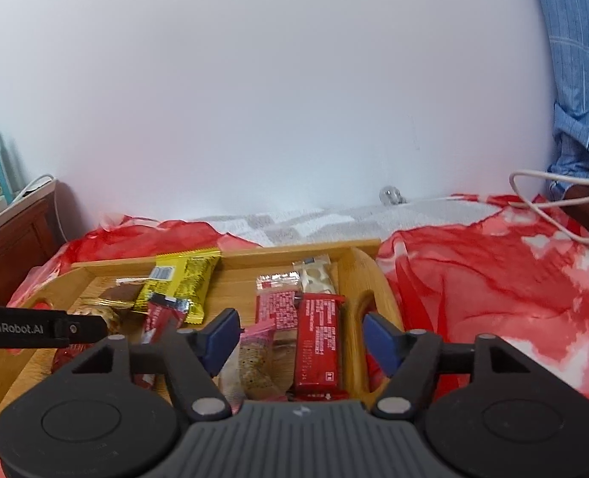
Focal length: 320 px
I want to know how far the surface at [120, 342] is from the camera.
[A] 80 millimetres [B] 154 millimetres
[A] 80 millimetres
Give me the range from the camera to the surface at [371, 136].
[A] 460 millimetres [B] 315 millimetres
[A] 460 millimetres
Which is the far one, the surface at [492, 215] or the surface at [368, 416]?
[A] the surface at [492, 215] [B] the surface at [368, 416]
[A] the surface at [492, 215]
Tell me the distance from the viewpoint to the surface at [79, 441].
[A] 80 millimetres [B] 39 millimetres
[B] 39 millimetres
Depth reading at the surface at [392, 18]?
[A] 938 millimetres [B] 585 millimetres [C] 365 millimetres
[C] 365 millimetres
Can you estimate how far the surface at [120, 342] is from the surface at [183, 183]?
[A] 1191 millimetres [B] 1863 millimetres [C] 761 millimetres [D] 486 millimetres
[D] 486 millimetres
